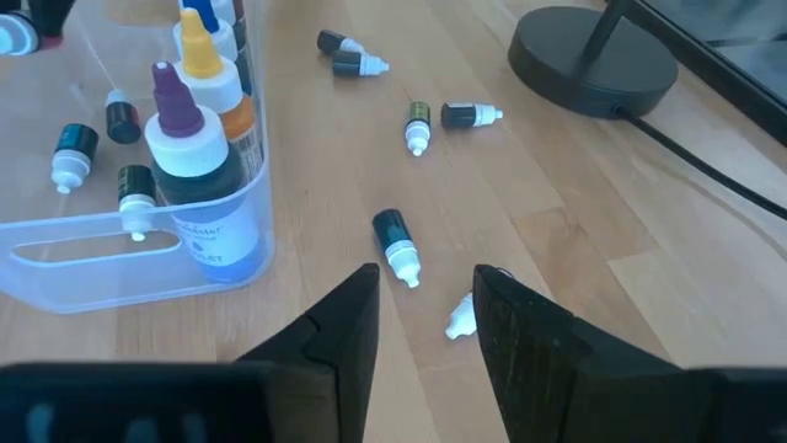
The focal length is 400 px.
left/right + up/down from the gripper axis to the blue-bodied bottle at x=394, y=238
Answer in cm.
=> 0.9 cm left, 3.4 cm down
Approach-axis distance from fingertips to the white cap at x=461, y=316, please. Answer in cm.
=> 8.2 cm
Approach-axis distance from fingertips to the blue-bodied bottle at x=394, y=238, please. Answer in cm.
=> 11.7 cm
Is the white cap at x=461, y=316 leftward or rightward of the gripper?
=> right
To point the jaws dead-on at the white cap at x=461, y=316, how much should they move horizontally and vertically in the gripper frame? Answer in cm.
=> 2.6 cm right, 6.3 cm down
